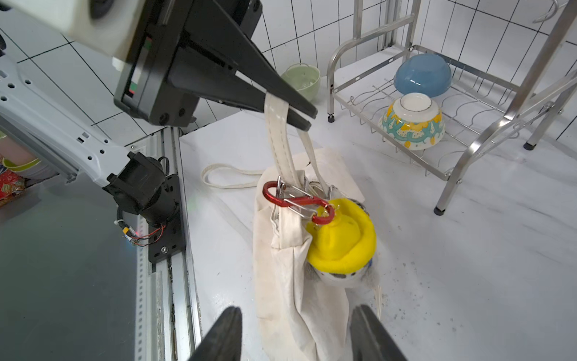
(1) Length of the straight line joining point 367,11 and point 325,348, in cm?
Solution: Best guess: 80.4cm.
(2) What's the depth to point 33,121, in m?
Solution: Roughly 0.361m.
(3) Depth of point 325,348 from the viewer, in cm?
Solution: Somewhere near 24.9cm.
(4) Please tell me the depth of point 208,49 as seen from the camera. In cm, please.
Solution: Roughly 13.0cm from the viewpoint.
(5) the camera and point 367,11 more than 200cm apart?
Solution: No.
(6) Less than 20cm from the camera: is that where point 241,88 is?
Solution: Yes.
